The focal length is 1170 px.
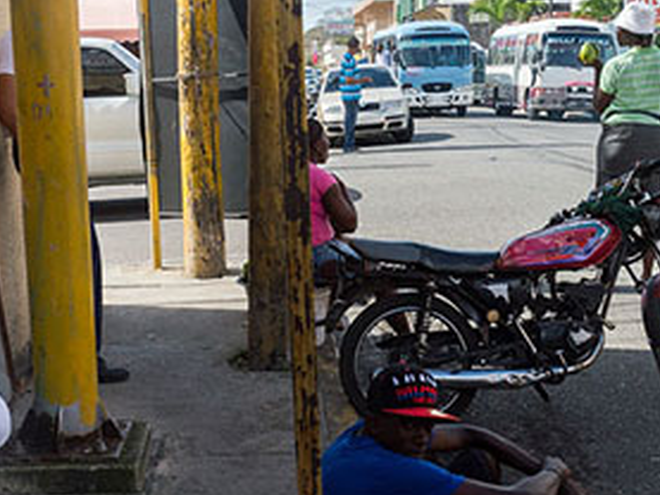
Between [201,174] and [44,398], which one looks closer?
[44,398]

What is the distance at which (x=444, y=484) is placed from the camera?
316 centimetres

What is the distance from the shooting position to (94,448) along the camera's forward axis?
4.51 m

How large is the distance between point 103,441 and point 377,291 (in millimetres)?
1649

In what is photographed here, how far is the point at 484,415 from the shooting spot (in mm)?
5777

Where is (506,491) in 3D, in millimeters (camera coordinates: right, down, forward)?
(485, 672, 3194)

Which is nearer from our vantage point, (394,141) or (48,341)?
(48,341)

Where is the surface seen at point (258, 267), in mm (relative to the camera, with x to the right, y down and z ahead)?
(-382, 111, 6268)

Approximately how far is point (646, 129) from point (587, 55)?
31.5 inches

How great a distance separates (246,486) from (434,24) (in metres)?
26.6

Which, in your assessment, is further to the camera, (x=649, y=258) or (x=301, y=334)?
(x=649, y=258)

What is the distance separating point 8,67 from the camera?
5528 millimetres

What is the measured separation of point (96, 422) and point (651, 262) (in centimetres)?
299

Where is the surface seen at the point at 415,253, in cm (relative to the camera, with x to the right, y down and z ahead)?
(41, 3, 558)

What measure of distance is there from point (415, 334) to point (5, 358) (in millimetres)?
1940

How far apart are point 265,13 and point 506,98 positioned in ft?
86.5

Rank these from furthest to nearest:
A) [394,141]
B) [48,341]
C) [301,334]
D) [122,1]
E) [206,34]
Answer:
[394,141]
[122,1]
[206,34]
[48,341]
[301,334]

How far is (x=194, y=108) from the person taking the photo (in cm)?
800

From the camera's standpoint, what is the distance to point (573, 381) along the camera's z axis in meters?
6.27

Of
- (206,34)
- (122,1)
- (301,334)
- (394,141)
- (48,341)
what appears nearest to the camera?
(301,334)

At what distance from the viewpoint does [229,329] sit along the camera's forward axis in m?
7.25

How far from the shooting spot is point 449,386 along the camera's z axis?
5.40m

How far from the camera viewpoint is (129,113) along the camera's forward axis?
13716 mm
